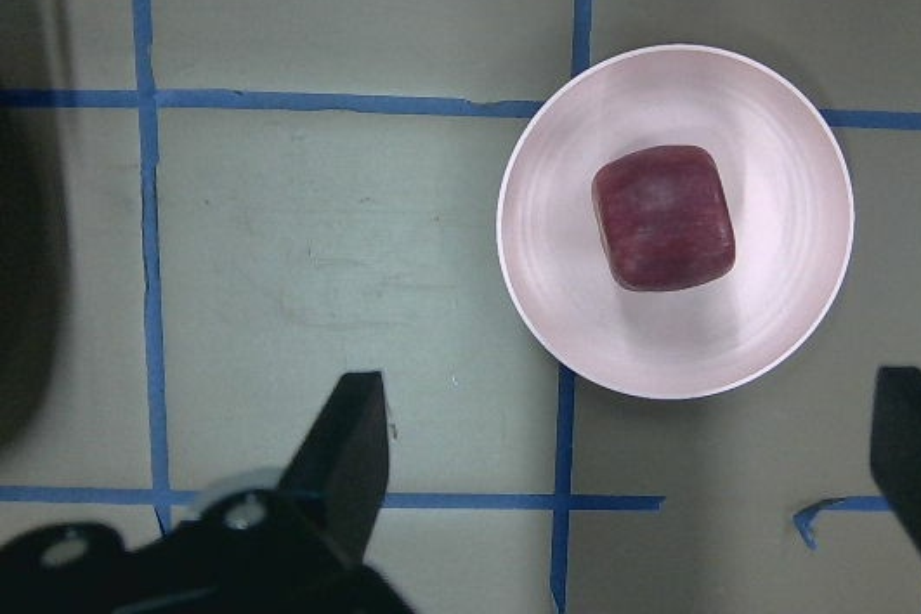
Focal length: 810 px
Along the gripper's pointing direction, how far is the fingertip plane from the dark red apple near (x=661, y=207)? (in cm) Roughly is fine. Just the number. 23
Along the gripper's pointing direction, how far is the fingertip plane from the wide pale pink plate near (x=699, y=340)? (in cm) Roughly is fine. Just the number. 30
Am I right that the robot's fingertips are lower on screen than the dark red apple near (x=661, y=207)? yes
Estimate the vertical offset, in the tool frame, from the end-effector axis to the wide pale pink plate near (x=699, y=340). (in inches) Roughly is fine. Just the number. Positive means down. +4
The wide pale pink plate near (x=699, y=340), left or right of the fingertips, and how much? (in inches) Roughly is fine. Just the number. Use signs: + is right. +2
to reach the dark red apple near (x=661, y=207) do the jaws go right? yes
